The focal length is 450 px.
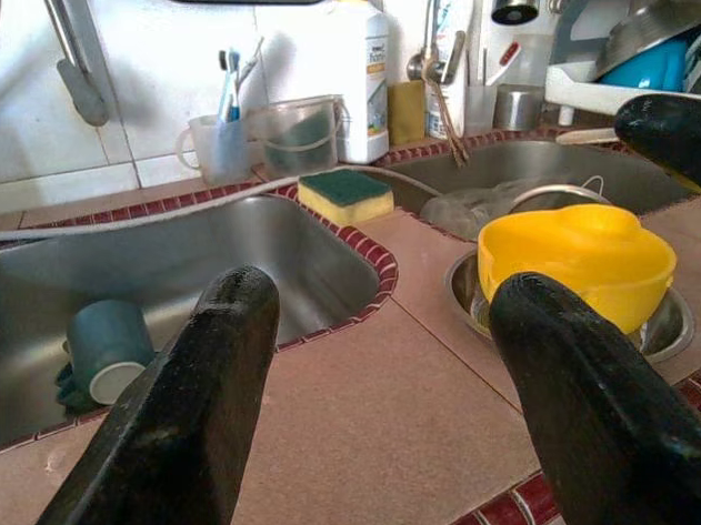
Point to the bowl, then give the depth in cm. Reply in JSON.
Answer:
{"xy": [577, 262], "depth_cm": 30.1}

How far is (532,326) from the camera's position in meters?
0.086

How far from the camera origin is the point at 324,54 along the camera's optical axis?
57.8 cm

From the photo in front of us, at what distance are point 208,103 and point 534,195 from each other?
481mm

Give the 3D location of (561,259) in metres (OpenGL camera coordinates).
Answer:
(0.146, 0.003, -0.307)

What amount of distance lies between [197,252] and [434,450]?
427 mm

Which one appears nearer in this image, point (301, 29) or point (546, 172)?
point (301, 29)

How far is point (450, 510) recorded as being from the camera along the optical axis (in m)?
0.192

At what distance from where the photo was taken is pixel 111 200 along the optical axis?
1.809 ft

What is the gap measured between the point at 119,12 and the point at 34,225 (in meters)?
0.255

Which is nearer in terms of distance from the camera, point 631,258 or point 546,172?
point 631,258

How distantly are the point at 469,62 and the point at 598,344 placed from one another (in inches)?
28.37

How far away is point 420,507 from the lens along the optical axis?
0.194m

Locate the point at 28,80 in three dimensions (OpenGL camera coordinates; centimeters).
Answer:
(-34.9, 19.8, -48.4)

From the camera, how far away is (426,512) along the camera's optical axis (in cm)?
19.2

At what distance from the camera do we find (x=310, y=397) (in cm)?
25.2

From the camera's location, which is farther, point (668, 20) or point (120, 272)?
point (668, 20)

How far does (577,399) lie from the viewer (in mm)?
68
